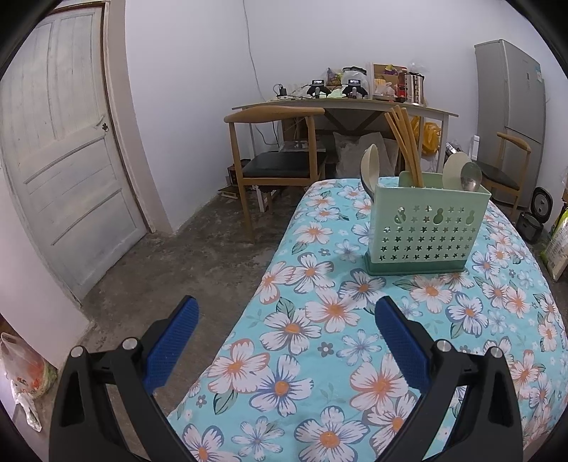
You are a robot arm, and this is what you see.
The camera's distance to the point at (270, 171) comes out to 0.98 metres.
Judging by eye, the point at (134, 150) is 1.08 metres from the camera.
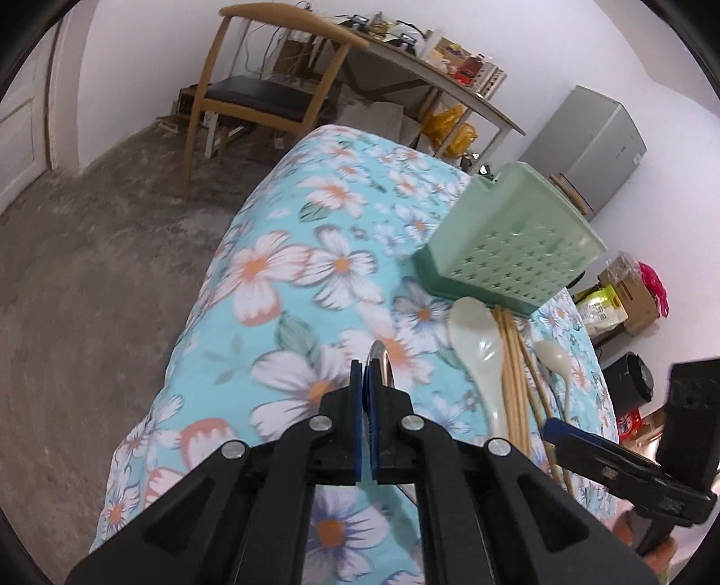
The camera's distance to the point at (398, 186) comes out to 0.35 metres.
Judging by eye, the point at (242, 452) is 0.06 metres from the camera.
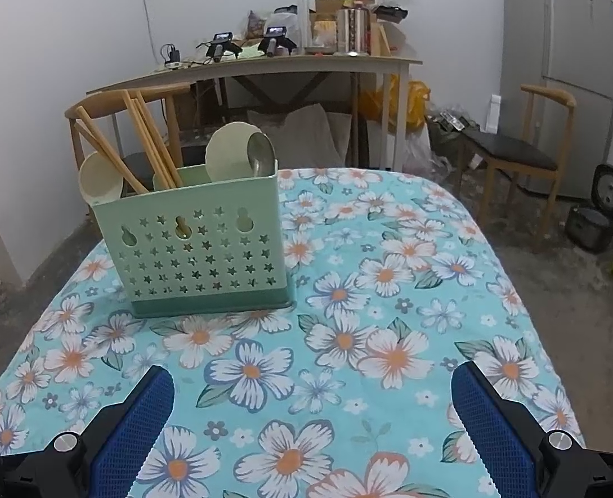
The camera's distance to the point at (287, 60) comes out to 0.99 metres.
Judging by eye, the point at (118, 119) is 1.87 metres from the camera.
